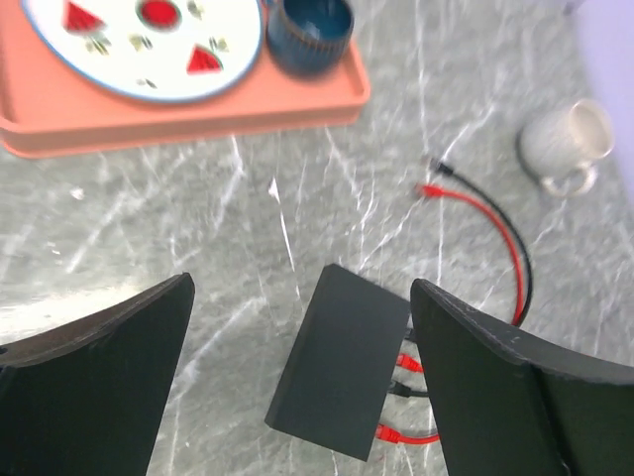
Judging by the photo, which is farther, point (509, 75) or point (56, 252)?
point (509, 75)

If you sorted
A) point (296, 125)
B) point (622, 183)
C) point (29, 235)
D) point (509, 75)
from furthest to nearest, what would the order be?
point (622, 183), point (509, 75), point (296, 125), point (29, 235)

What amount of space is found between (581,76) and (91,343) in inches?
32.07

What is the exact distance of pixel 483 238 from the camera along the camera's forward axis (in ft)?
1.617

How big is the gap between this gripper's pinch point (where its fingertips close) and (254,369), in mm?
236

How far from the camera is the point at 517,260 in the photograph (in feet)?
1.658

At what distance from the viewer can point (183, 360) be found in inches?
13.22

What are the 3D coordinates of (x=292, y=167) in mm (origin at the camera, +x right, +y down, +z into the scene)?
(-24, -78, 413)

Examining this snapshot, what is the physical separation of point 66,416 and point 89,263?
0.285 m

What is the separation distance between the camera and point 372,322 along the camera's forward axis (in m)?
0.383

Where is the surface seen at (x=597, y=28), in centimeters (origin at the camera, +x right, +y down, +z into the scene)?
(48.9, -36.8, 66.6)

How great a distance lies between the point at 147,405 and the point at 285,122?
0.342 meters

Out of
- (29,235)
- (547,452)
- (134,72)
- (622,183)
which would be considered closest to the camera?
(547,452)

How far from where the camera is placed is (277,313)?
1.231ft

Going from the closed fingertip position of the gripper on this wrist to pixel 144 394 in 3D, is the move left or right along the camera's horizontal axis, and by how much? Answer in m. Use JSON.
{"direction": "left", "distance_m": 0.043}

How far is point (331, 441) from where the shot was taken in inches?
13.83

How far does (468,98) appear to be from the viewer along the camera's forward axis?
0.535m

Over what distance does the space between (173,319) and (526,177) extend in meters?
0.554

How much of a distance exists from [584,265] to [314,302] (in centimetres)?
43.1

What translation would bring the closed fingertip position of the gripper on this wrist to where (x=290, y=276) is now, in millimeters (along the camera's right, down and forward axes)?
(-19, 18, 238)

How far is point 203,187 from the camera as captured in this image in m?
0.373

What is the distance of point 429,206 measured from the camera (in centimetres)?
47.1

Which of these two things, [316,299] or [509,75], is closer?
[316,299]

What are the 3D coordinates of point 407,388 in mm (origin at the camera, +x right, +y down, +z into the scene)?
(96, 154, 403)

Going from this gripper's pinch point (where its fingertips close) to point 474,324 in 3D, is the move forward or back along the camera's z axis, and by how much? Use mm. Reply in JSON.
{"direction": "back", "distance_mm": 53}

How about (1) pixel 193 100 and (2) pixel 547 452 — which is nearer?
(2) pixel 547 452

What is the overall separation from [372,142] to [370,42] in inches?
5.49
